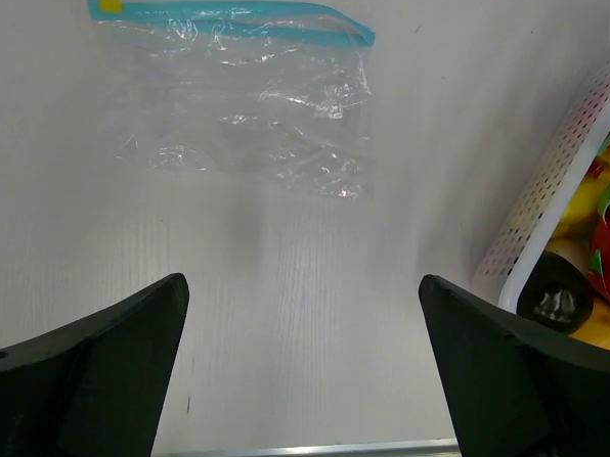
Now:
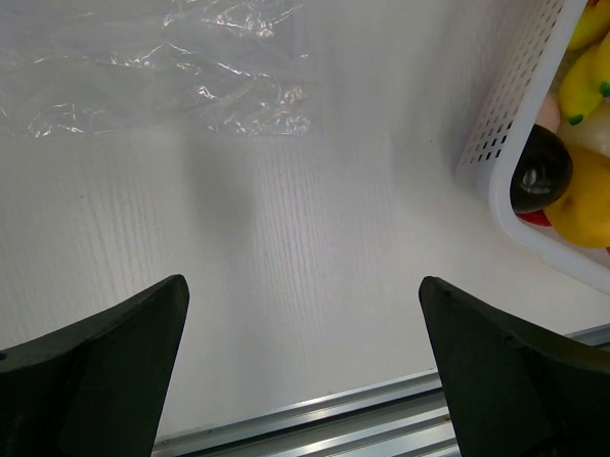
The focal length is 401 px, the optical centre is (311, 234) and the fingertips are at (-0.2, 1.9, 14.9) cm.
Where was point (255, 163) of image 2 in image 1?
[310, 217]
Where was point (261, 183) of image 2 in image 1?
[311, 235]
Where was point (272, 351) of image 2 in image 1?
[293, 390]
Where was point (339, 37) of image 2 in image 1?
[395, 128]
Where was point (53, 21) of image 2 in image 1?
[184, 85]
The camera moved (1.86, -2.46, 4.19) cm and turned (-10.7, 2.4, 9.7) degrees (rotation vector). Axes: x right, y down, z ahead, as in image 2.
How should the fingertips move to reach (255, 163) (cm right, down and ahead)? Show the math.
Match in image 1: (310, 217)
Lens distortion: small
Without the rotation = (310, 217) rotated by (10.7, -2.4, -9.7) degrees = (284, 143)
Disparity in x = 284 - 255 = 29 px
Pixels from centre = 284 - 311 = -27 px
Depth = (focal length × move right - pixels from centre × move ahead) / disparity = (401 × 1.86 - (-27) × 4.19) / 29 = (745.86 - (-113.13)) / 29 = 858.99 / 29 = 29.6 cm
Right of the camera = (x - centre x) × depth / focal length = (255 - 311) × 29.6 / 401 = -4.1 cm
Down from the camera = (y - centre y) × depth / focal length = (163 - 234) × 29.6 / 401 = -5.2 cm
Offset = (right, down, depth) - fingertips = (-4.1, -5.2, 29.6) - (-0.2, 1.9, 14.9) = (-3.9, -7.1, 14.7) cm
Between the fingers? no
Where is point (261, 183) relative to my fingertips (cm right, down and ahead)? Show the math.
Match in image 1: (311, 235)
Lens distortion: small
Without the rotation = (311, 235) rotated by (10.7, -2.4, -9.7) degrees = (288, 161)
Disparity in x = 288 - 261 = 27 px
Pixels from centre = 288 - 311 = -23 px
Depth = (focal length × move right - pixels from centre × move ahead) / disparity = (401 × 1.86 - (-23) × 4.19) / 27 = (745.86 - (-96.37)) / 27 = 842.23 / 27 = 31.2 cm
Right of the camera = (x - centre x) × depth / focal length = (261 - 311) × 31.2 / 401 = -3.9 cm
Down from the camera = (y - centre y) × depth / focal length = (183 - 234) × 31.2 / 401 = -4.0 cm
Offset = (right, down, depth) - fingertips = (-3.9, -4.0, 31.2) - (-0.2, 1.9, 14.9) = (-3.7, -5.9, 16.3) cm
Between the fingers? no
